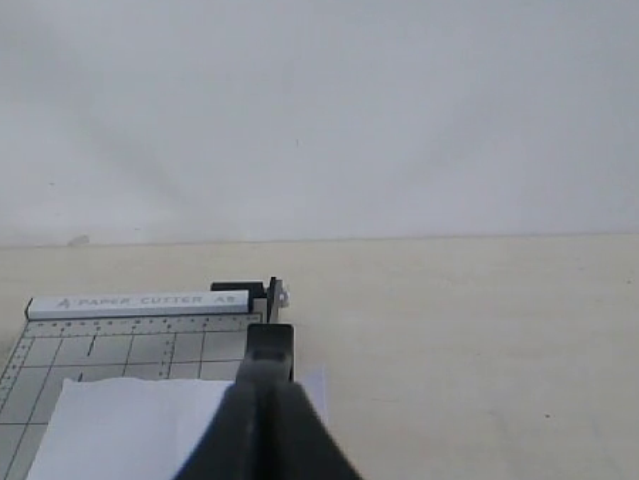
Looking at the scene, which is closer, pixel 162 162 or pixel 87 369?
pixel 87 369

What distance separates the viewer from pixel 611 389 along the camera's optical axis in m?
0.491

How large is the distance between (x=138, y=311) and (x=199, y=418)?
113 mm

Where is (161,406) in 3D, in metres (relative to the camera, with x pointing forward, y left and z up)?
(0.425, 0.097, -0.102)

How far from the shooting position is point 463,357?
518 mm

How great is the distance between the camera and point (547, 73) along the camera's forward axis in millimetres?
568

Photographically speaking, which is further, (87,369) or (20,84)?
(20,84)

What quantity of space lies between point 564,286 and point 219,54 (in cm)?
33.4

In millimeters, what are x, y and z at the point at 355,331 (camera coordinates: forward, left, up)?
(542, -27, -70)

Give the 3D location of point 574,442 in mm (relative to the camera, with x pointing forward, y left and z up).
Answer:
(453, -157, -125)

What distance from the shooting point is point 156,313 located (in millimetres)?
500

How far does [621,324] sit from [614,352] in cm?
3.4

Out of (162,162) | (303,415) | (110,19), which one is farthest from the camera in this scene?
(162,162)

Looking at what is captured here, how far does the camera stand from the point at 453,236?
65.2cm

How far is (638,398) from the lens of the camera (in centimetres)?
48.5

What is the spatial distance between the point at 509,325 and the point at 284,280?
0.183 meters

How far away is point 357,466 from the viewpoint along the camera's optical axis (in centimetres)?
43.6

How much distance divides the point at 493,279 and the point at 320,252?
15.0 cm

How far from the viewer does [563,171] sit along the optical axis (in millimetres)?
618

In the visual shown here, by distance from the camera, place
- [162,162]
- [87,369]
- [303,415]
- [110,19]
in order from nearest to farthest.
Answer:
[303,415] → [87,369] → [110,19] → [162,162]

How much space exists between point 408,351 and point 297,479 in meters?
0.445

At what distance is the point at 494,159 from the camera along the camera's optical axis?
0.611 m

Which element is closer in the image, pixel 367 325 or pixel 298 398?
pixel 298 398
